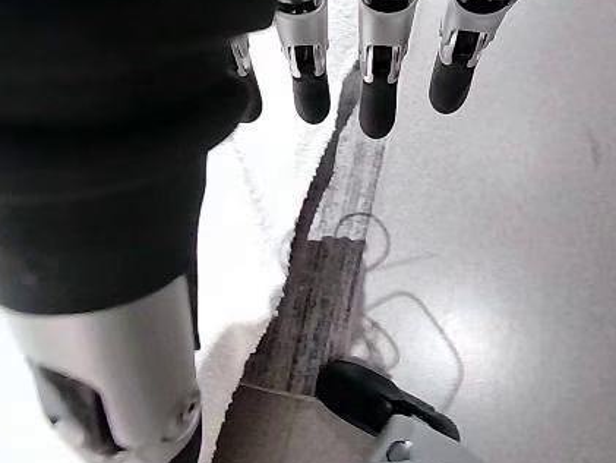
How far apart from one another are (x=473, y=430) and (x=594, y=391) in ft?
0.514

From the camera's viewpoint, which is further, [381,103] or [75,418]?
[381,103]

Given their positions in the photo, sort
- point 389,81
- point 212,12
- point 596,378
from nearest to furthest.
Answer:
point 212,12
point 389,81
point 596,378

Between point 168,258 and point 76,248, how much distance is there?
0.042 ft

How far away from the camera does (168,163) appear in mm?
61

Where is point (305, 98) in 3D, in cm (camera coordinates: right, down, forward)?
(-0.1, -5.6, 19.5)

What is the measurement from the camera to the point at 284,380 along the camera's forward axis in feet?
1.980

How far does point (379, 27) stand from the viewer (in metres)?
0.156

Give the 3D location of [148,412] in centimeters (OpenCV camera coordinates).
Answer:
(-2.7, 3.0, 7.8)

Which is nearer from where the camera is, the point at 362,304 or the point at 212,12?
the point at 212,12

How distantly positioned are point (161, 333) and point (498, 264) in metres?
0.608

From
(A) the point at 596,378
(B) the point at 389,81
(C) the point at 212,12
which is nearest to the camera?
(C) the point at 212,12

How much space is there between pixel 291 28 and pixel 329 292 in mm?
489

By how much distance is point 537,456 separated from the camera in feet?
1.828

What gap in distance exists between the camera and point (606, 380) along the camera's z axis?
1.859 feet

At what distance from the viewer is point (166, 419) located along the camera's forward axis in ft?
0.265

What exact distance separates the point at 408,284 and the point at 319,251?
12.9cm

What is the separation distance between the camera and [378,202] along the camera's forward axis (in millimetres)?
642

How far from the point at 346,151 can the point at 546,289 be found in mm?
324

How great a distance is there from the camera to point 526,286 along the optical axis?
60.3cm

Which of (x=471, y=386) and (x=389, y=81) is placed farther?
(x=471, y=386)

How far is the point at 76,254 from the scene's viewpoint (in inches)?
2.41

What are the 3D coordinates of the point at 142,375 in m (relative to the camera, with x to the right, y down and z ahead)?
(-0.026, 0.023, 0.074)
